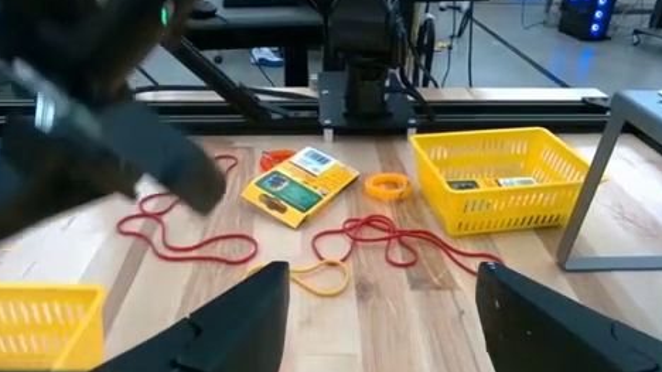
In this image, which is closer: the spot at pixel <265, 31> or the spot at pixel <579, 364>? -> Between the spot at pixel <265, 31> and the spot at pixel <579, 364>, the one that comes first in depth is the spot at pixel <579, 364>.
Depth to the spot at pixel <410, 311>, please. -> The range from the camera to the spot at pixel <410, 311> is 342 millimeters.
I want to know how far the spot at pixel <368, 70> is from the camera. -> Seen from the camera, the spot at pixel <368, 70> lies at a depth of 571 millimeters.
The spot at pixel <526, 53> is how far from the spot at pixel <410, 311>? -> The Euclidean distance from the spot at pixel <410, 311> to the spot at pixel <526, 53> measures 4015 millimeters.
the spot at pixel <526, 53> further from lens than the spot at pixel <270, 36>
Reply YES or NO. -> YES
please estimate depth for the spot at pixel <242, 290> -> The camera is separated from the spot at pixel <242, 290> by 86 millimeters.
Please determine how far apart the spot at pixel <270, 36> and the spot at pixel <368, 70> are. -> Between the spot at pixel <270, 36> and the spot at pixel <368, 70>, the distance is 412 millimeters.
